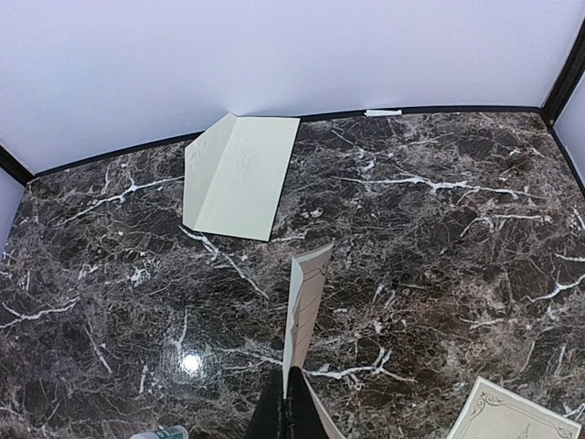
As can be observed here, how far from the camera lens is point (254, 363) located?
330 millimetres

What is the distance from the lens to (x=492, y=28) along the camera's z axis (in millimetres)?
342

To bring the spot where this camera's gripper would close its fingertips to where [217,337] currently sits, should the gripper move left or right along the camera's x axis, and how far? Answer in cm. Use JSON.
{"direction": "left", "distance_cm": 8.0}

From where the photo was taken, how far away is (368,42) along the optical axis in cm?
39.1

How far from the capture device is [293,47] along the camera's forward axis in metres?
0.401

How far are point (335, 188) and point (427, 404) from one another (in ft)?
0.968

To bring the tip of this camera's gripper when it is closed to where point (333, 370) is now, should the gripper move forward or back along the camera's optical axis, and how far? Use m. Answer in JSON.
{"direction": "forward", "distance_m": 0.219}

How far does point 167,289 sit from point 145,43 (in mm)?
351

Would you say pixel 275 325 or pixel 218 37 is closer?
pixel 275 325

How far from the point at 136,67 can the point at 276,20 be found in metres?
0.224

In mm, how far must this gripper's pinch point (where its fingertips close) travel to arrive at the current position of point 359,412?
258

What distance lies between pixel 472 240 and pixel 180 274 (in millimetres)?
385

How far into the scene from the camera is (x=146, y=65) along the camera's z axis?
0.407 metres

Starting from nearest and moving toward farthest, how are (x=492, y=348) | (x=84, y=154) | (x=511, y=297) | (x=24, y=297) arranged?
(x=492, y=348)
(x=511, y=297)
(x=24, y=297)
(x=84, y=154)

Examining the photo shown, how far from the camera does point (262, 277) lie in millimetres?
378

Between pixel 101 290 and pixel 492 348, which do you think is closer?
pixel 492 348

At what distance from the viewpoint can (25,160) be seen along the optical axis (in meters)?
0.557

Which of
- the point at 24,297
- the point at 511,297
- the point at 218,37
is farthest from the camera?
the point at 24,297

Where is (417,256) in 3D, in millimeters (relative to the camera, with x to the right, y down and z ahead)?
(163, 44, 359)

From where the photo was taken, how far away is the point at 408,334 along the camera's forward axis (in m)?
0.318

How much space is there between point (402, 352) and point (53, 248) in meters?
0.574

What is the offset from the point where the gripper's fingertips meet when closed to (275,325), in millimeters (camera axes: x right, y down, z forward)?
(-10, 69, 255)

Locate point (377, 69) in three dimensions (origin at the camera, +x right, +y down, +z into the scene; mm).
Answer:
(144, -232, 432)

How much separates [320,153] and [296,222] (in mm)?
119

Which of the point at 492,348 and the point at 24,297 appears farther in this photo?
the point at 24,297

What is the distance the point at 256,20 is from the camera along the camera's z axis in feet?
1.189

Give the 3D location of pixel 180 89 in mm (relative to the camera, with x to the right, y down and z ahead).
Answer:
(-166, -210, 455)
